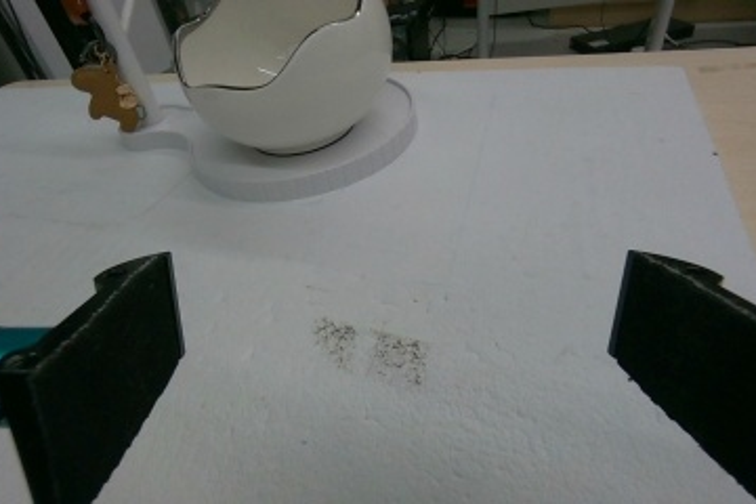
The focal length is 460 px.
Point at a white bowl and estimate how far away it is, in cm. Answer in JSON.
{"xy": [286, 110], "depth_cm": 25.1}
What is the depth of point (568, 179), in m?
0.25
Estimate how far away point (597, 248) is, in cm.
20.8
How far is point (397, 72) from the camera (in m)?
0.41
